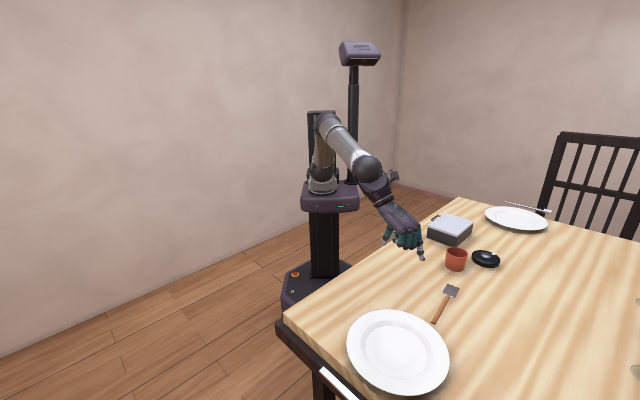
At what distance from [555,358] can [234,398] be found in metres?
1.294

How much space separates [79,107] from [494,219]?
7.086 ft

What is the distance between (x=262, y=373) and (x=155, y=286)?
1114 mm

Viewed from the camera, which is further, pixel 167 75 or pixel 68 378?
pixel 167 75

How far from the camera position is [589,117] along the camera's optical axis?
2342mm

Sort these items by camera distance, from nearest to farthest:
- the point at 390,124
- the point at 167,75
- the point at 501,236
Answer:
1. the point at 501,236
2. the point at 167,75
3. the point at 390,124

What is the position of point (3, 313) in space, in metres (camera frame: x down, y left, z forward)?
(0.609, 1.699, 1.544)

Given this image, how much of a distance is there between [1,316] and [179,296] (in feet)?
2.833

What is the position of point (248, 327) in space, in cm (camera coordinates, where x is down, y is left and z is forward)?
(76.8, 43.1, 173.4)

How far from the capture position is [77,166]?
159.4cm

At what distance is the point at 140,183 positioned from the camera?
6.007ft

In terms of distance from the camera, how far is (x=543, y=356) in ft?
2.231

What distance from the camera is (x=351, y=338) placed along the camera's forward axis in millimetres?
722

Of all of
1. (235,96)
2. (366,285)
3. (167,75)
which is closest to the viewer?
(366,285)

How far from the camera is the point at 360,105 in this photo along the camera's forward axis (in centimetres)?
308.2

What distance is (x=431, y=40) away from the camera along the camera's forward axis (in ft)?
9.999

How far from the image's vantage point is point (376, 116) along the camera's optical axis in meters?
3.323

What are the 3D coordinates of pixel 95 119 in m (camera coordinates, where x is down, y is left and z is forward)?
(-0.446, 1.244, 1.594)

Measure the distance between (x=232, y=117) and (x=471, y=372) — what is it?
80.62 inches

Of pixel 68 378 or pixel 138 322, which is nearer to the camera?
pixel 68 378

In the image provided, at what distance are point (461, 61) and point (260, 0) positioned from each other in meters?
2.036

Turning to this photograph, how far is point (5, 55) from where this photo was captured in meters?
1.314

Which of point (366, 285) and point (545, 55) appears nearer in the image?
point (366, 285)
